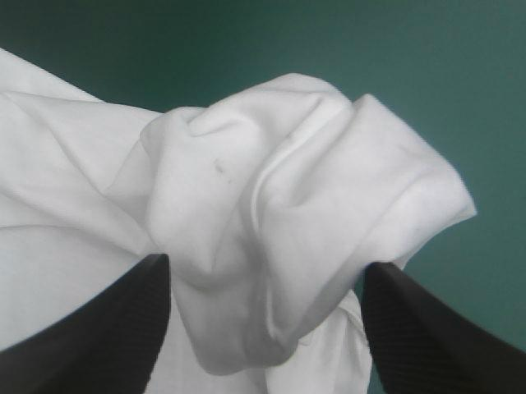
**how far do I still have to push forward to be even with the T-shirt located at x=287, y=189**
9 mm

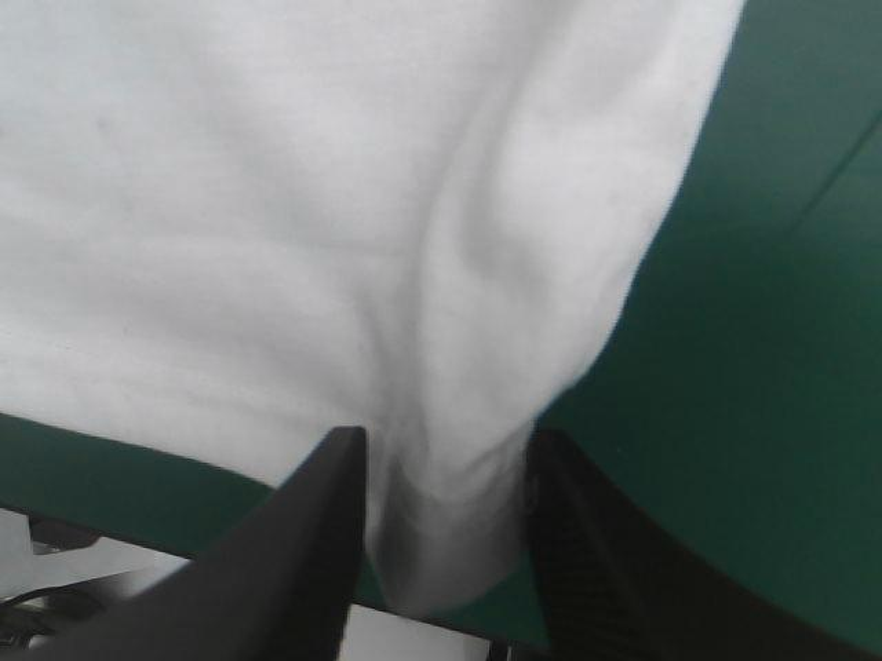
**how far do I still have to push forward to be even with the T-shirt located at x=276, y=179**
17 mm

